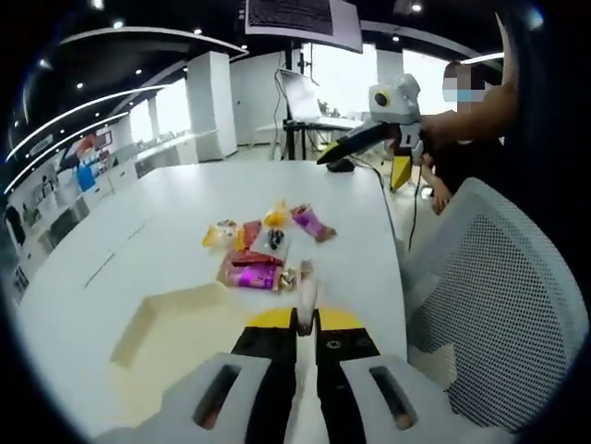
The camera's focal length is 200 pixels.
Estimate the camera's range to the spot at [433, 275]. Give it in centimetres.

21.4 centimetres

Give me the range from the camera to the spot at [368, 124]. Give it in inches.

11.3 inches

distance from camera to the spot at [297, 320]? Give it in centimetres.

10.0 centimetres

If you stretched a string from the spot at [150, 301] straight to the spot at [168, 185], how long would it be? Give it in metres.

0.607 metres

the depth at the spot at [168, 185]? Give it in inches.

24.5 inches

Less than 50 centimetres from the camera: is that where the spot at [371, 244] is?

Yes

